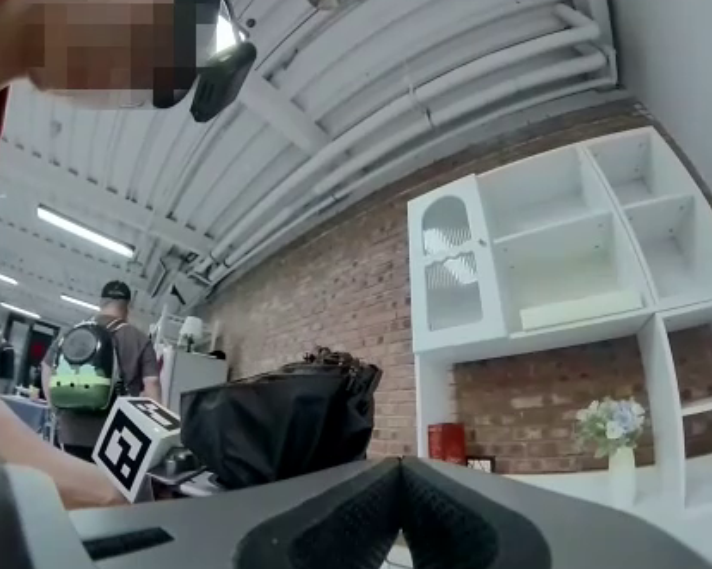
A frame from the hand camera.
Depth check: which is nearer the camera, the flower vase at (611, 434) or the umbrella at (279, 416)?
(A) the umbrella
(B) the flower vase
(A)
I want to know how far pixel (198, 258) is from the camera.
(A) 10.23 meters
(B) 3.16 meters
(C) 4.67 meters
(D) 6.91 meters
(B)
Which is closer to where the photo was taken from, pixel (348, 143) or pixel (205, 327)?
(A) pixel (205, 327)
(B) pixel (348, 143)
(B)
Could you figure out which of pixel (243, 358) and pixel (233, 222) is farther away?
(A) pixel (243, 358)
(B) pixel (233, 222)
(B)
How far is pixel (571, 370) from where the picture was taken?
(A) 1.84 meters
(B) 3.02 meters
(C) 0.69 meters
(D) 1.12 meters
(C)
